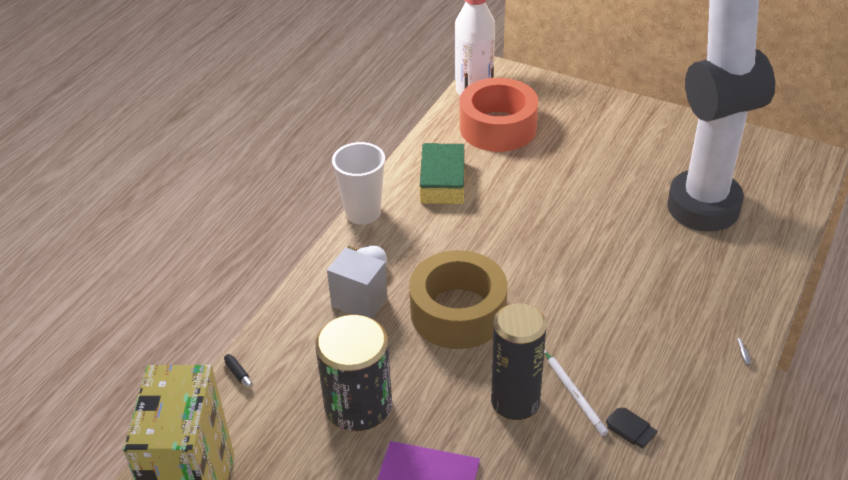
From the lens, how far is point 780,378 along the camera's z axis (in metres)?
1.92

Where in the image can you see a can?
(517, 361)

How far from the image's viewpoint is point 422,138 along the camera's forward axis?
148.4 cm

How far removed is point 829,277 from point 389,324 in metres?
1.23

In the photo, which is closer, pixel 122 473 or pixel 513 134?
pixel 122 473

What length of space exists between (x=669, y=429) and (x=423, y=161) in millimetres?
491

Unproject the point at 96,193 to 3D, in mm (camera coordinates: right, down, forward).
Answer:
(-734, -104, 2351)

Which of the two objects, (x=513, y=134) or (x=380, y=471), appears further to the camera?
(x=513, y=134)

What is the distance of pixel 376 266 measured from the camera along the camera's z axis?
1.21 metres

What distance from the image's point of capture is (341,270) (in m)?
1.21

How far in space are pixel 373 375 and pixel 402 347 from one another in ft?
0.47

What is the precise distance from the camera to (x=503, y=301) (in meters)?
1.19

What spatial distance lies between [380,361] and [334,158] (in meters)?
0.35

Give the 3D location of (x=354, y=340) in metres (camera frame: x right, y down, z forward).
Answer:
(-0.071, 0.102, 1.066)

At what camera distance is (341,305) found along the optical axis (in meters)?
1.24

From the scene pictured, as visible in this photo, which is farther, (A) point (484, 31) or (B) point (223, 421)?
(A) point (484, 31)

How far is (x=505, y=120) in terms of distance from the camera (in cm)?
143.1

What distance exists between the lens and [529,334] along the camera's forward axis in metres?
1.03
